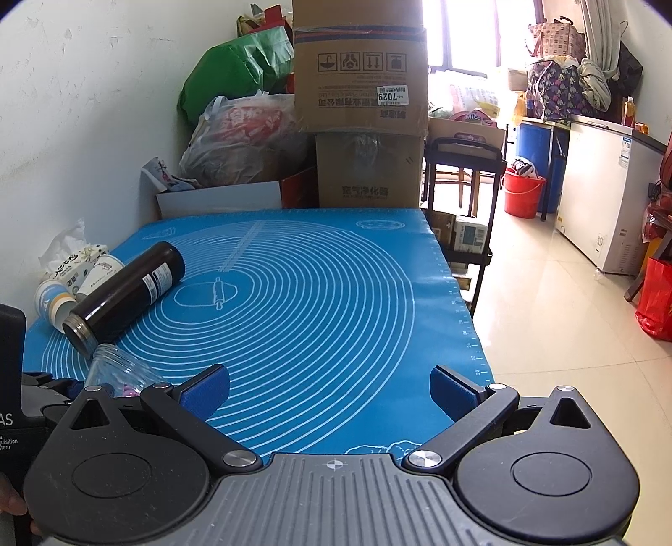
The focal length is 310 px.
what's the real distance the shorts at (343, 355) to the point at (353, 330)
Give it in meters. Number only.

Can't see any shorts

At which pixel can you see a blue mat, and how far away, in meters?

(315, 303), 0.370 metres

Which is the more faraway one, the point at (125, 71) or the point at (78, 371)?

point at (125, 71)

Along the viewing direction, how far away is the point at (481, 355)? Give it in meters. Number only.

0.282

